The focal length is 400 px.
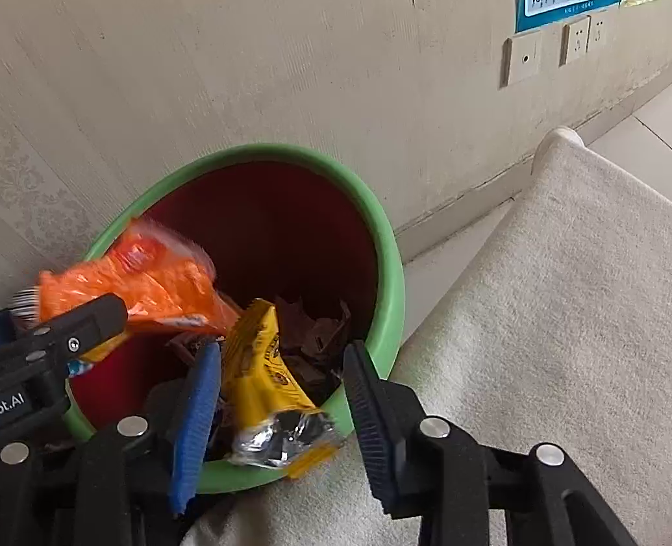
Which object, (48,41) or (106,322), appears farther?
(48,41)

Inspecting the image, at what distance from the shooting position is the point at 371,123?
1.558 ft

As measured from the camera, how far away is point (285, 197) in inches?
11.87

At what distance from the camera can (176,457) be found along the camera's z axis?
7.2 cm

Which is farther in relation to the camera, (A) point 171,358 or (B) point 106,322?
(A) point 171,358

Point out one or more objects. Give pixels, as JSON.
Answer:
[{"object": "yellow wrapper", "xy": [260, 375]}]

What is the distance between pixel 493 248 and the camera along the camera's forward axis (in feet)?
0.80

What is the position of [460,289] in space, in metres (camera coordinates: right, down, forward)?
(0.075, 0.010, 0.233)

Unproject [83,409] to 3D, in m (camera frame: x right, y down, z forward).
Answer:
(-0.153, 0.088, 0.201)

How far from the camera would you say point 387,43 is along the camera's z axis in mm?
396

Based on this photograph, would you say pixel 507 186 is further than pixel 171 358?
Yes

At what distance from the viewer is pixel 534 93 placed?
59.8 cm

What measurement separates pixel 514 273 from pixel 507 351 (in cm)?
5.0

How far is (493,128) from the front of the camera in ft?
2.01

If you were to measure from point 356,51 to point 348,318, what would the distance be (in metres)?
0.28

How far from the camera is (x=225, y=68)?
0.33 m

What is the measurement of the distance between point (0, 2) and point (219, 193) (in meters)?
0.26

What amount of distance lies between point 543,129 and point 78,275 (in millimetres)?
823
